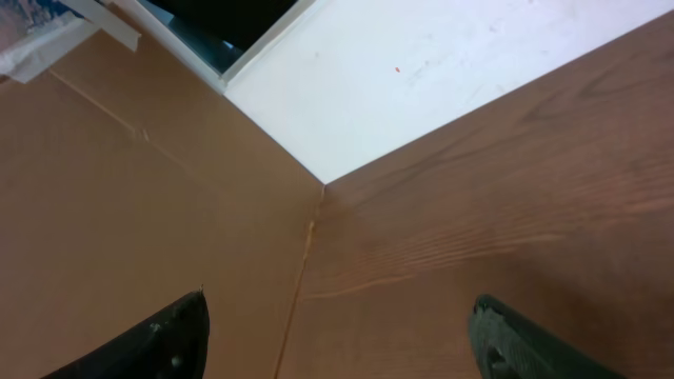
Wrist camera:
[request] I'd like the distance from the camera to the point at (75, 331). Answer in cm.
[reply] From the lens, the point at (75, 331) is about 44.0 centimeters away.
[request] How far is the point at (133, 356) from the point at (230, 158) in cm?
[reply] The actual distance between the point at (133, 356) and the point at (230, 158) is close to 71.6 centimeters.
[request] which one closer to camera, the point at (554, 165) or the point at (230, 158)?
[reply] For the point at (554, 165) versus the point at (230, 158), closer to the camera is the point at (554, 165).
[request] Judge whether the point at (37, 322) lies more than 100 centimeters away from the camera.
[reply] no
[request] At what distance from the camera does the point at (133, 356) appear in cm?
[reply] From the lens, the point at (133, 356) is about 6.2 centimeters away.
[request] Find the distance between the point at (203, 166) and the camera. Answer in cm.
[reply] In this image, the depth of the point at (203, 166) is roughly 68.4 centimeters.
